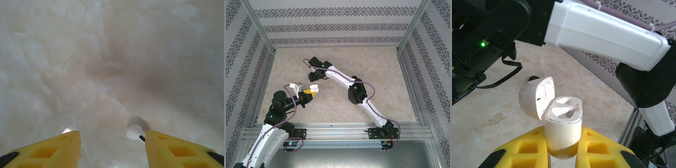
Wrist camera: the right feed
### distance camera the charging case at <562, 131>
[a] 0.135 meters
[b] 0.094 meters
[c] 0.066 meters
c

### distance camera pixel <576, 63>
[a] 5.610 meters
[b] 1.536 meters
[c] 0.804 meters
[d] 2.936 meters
c

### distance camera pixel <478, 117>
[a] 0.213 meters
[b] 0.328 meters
b

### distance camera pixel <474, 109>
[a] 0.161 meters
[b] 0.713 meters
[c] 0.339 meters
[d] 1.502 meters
c

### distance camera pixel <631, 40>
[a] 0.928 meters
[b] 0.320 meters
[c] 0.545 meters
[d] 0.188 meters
d

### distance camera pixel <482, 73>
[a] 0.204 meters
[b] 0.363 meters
a

